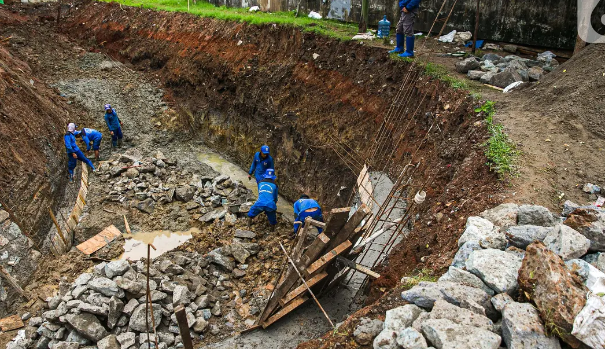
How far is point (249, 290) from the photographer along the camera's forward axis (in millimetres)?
6262

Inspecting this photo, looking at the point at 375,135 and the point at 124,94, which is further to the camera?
the point at 124,94

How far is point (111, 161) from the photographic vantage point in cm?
1008

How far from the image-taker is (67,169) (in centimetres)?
940

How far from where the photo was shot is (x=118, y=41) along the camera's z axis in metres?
15.7

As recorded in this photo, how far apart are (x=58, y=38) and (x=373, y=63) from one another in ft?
47.5

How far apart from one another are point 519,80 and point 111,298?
26.2 feet

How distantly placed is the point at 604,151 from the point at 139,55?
15.1m

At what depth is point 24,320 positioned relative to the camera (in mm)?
5348

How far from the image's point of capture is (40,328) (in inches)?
197

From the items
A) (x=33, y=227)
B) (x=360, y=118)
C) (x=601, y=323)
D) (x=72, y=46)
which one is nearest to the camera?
(x=601, y=323)

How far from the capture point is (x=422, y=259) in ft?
13.3

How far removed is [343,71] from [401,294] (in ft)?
25.1

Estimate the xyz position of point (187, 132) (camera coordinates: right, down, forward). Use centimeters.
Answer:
(-396, -146, 1280)

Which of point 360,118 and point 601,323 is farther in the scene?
point 360,118

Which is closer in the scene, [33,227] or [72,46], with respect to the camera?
[33,227]

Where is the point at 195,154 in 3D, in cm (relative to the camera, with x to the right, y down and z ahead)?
(-342, -64, 1198)

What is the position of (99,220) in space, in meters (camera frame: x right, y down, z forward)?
(-4.38, 0.98, 8.11)

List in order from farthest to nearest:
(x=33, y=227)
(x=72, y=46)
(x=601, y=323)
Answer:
(x=72, y=46)
(x=33, y=227)
(x=601, y=323)

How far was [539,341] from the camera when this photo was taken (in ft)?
7.71

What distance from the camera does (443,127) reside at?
6620mm

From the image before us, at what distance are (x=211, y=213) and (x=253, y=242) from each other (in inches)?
63.6

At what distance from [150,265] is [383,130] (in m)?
5.26
